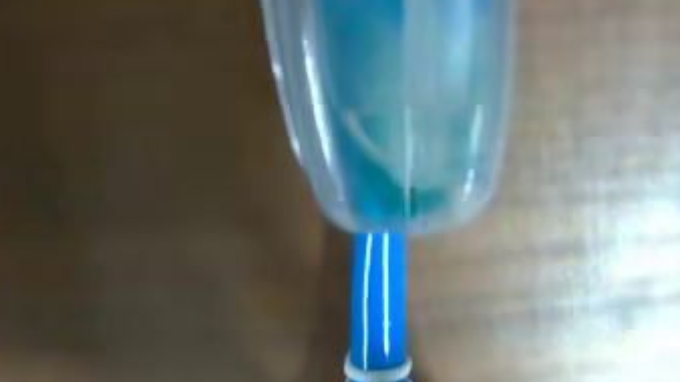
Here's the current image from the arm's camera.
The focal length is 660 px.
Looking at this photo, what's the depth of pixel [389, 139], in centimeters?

6.9 centimeters

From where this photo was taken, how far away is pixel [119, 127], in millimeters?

76 millimeters

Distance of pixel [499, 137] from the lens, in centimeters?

7.3 centimeters

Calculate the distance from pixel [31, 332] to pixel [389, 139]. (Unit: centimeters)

5.7 centimeters

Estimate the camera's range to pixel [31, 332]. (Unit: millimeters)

89 millimeters

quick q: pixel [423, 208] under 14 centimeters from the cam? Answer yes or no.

yes

